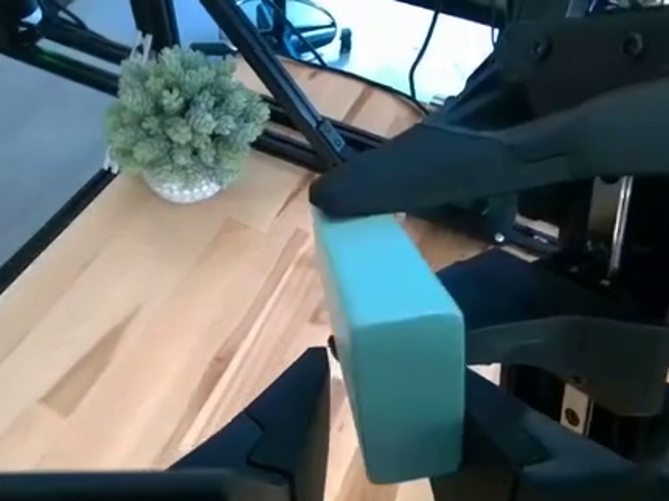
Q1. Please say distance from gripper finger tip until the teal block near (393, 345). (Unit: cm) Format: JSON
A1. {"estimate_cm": 3.9}

